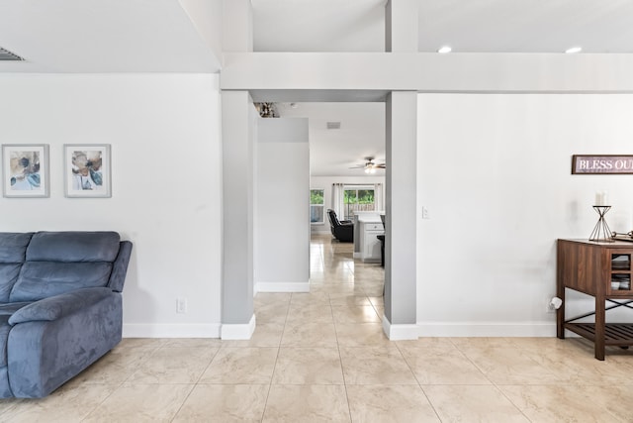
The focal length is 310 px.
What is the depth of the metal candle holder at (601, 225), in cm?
276.4
